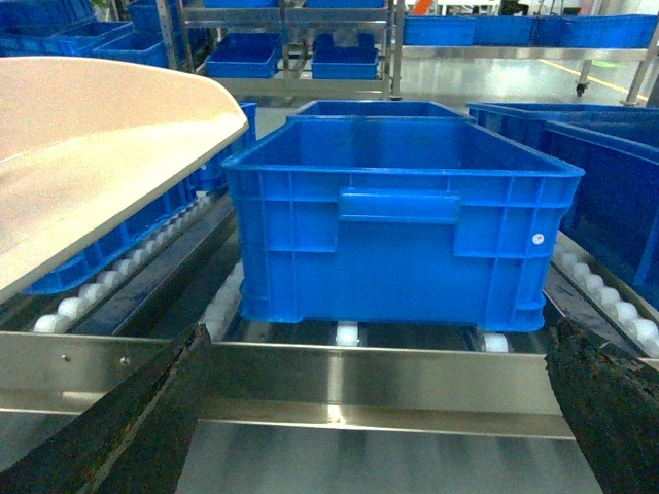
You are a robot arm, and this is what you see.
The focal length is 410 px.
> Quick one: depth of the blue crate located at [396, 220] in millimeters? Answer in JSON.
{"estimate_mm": 354}
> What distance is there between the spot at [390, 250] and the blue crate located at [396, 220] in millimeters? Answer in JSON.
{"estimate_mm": 38}
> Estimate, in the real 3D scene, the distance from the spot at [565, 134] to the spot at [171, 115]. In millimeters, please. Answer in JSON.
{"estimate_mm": 614}
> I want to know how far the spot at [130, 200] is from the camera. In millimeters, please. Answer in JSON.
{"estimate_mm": 211}
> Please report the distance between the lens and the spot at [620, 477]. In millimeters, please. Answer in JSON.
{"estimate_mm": 79}
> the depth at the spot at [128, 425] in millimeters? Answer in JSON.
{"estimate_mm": 68}
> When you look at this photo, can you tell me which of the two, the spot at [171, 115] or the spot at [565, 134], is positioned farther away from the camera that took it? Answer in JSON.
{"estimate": "spot at [565, 134]"}
